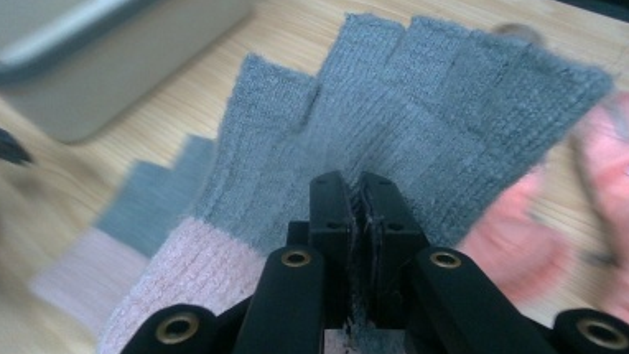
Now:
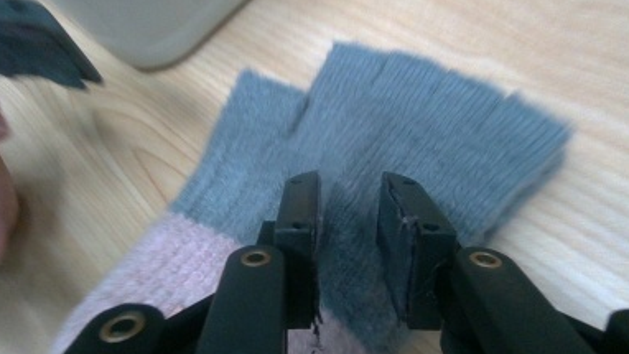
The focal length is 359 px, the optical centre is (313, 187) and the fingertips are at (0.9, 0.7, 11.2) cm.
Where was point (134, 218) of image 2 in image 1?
[56, 235]
